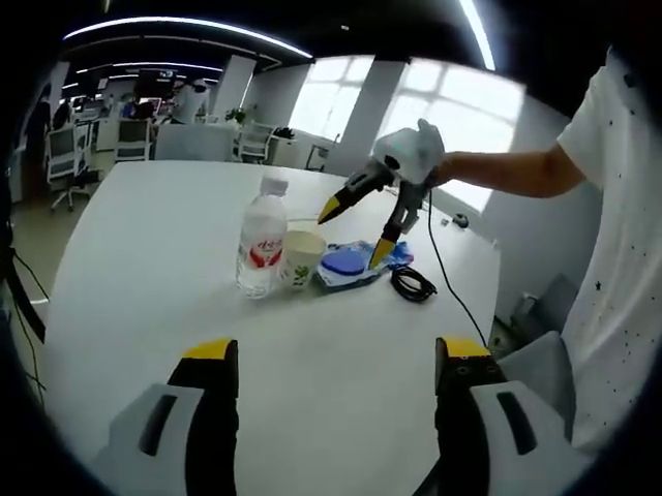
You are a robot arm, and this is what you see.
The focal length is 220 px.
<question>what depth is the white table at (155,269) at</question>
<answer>25.2 cm or so.</answer>
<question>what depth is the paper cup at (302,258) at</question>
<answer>31.1 cm or so.</answer>
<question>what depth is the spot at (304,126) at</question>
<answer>383.5 cm or so.</answer>
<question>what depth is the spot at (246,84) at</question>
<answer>422.7 cm or so.</answer>
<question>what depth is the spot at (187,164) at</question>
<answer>71.1 cm or so.</answer>
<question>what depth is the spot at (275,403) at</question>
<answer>17.6 cm or so.</answer>
